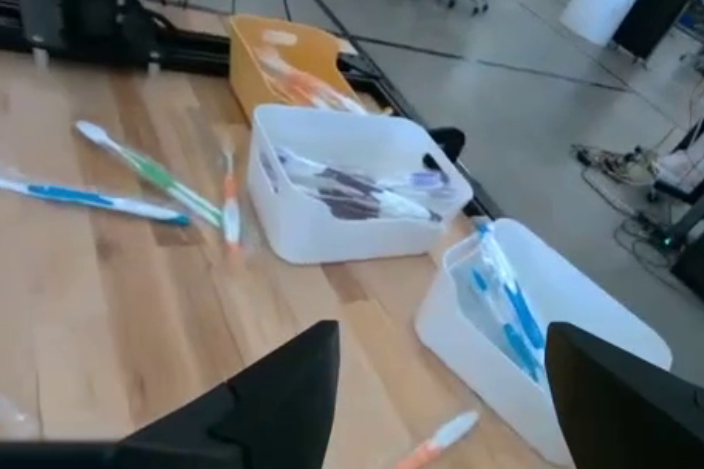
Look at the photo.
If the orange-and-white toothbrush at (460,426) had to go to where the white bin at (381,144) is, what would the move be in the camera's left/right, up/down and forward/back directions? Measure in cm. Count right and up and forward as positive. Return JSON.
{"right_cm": -6.6, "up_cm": 25.5, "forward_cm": 16.3}
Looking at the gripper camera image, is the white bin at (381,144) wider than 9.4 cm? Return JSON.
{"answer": true}
